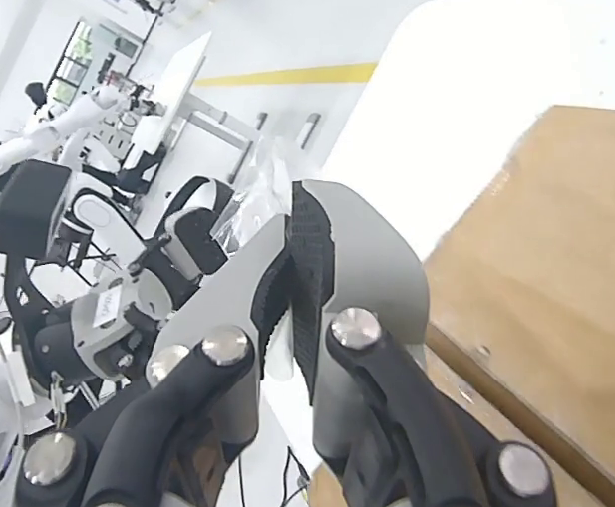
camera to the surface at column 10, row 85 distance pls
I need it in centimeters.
Approx. 610.7 cm

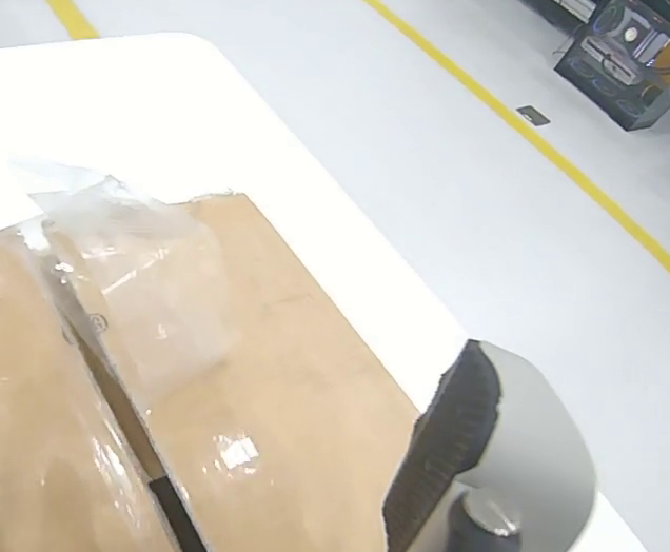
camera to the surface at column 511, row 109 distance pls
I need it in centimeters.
Approx. 236.4 cm

